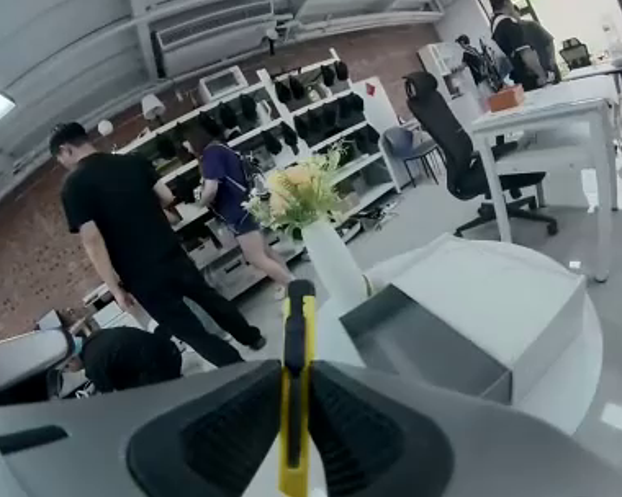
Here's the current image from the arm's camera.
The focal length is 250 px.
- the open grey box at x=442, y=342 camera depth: 30 centimeters
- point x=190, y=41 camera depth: 183 centimeters
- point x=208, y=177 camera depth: 160 centimeters
